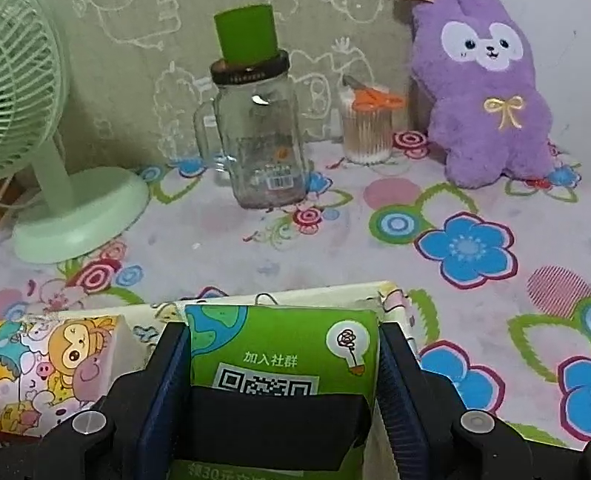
Between the flowered tablecloth @ (509, 290) and the spot at pixel (193, 149), the greater distance from the camera belongs to the spot at pixel (193, 149).
The spot at pixel (284, 325) is at a depth of 0.108 m.
A string stretched from the flowered tablecloth @ (509, 290) to the spot at pixel (132, 213) would measure 0.367 m.
The spot at pixel (132, 168) appears at a camera distance of 0.564 m.
In the real scene, the spot at pixel (284, 325) and the spot at pixel (193, 149) are separated by 0.485 m, point to point.
